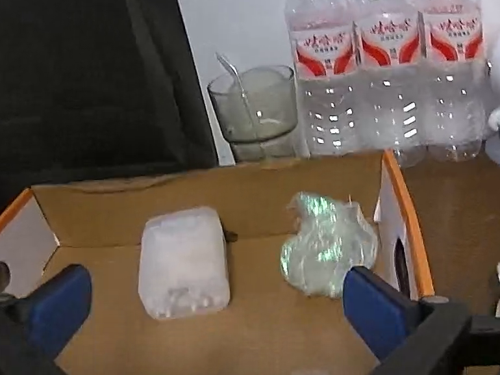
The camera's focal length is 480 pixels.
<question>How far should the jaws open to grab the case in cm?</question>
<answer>6.6</answer>
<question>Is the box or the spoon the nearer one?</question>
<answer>box</answer>
